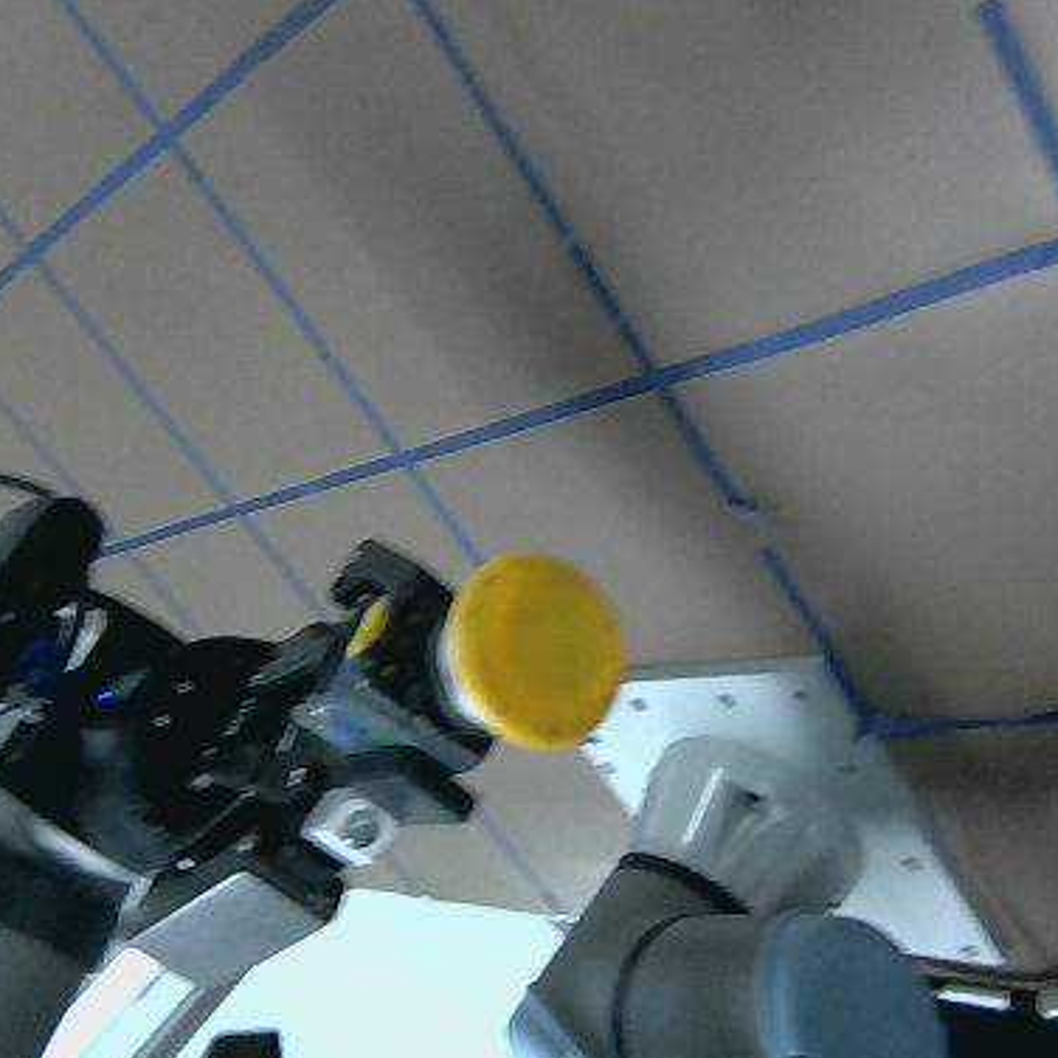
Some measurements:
Query: How wide does the hand have to open to take the cap at column 538, row 651, in meters? Leave out the unit.
Result: 0.048
